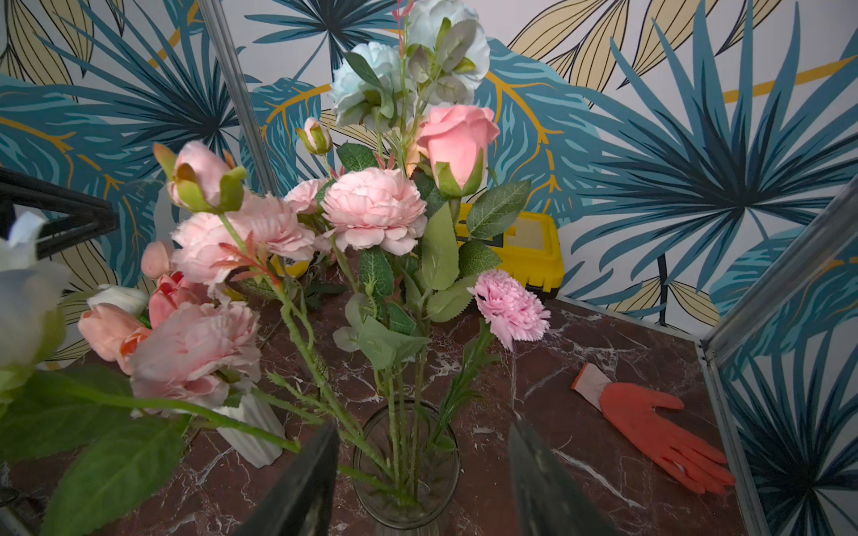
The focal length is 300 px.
the pink peony at pixel (373, 205) width, estimated ... 7 centimetres
estimated 3D distance, the pale pink bloom at pixel (203, 339) to the pink peony at pixel (373, 205) ... 12 centimetres
